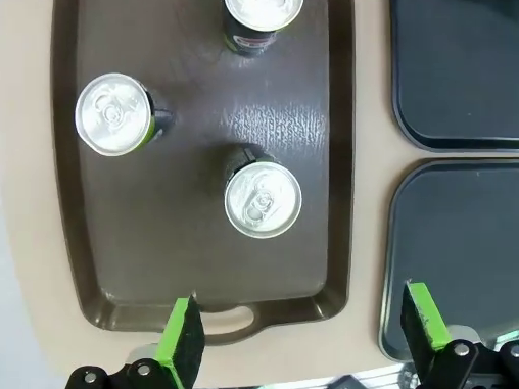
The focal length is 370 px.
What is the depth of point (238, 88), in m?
0.334
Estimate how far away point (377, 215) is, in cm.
39.7
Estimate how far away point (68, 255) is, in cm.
31.9
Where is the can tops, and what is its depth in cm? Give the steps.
Position in the image: (262, 198)
Opposite edges: (224, 200), (301, 200)
Apparent span = 301 - 224 = 77 px
Real span ≈ 5.2 cm
Depth = focal length · real span / apparent span = 370 · 5.2 / 77 = 25.0 cm
